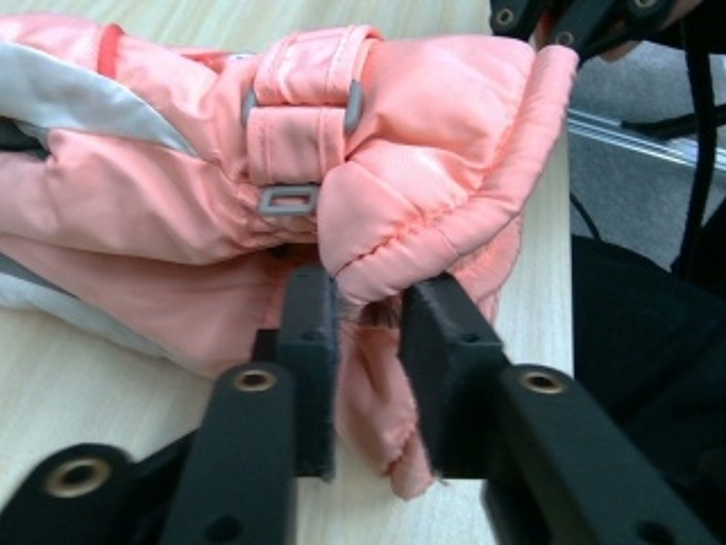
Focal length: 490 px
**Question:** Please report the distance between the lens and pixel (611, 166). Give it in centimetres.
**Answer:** Approximately 114.7 cm.

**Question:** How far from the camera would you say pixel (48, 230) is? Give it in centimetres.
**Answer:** Somewhere near 12.9 cm.

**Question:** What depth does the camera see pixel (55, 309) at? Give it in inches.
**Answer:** Approximately 6.2 in.

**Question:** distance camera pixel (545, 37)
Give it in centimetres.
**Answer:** Around 18.1 cm.

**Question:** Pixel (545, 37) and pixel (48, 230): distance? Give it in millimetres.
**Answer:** It's about 177 mm.

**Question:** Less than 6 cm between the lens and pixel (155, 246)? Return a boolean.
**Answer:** false

